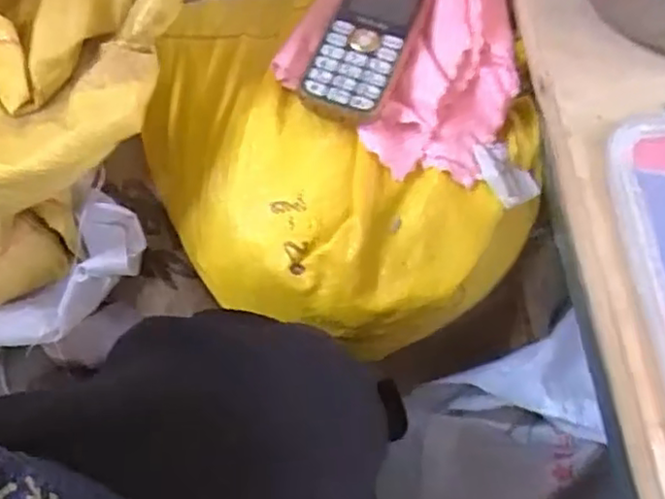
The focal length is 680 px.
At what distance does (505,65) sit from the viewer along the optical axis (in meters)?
0.493

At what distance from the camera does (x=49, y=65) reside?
1.402 feet

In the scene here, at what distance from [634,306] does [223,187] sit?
25.5 cm

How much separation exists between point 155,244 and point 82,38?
161mm

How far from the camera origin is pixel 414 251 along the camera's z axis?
456 mm

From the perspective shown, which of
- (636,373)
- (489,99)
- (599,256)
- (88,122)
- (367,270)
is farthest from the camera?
(489,99)

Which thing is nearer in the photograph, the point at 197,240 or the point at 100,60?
the point at 100,60

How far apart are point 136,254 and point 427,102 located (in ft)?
0.786

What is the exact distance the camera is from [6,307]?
1.694ft

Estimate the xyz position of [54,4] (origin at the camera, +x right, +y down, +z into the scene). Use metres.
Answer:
(-0.177, -0.156, 0.421)

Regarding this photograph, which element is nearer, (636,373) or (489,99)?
(636,373)

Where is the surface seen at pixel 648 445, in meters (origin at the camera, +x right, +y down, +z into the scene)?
(0.138, 0.086, 0.312)

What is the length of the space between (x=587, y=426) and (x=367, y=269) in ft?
0.599

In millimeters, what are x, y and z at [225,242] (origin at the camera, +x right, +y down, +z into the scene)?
(-71, -5, 446)

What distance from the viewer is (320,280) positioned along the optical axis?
444 mm

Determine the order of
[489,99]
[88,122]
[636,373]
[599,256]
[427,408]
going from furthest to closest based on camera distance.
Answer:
[427,408], [489,99], [88,122], [599,256], [636,373]

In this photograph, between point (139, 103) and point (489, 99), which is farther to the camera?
point (489, 99)

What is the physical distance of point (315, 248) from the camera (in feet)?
1.455

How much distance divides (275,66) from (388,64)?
7.8 centimetres

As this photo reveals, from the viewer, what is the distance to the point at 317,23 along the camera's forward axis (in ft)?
1.604

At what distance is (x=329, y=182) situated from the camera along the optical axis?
0.453 metres

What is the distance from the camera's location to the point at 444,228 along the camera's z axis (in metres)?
0.459

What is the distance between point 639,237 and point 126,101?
0.970ft
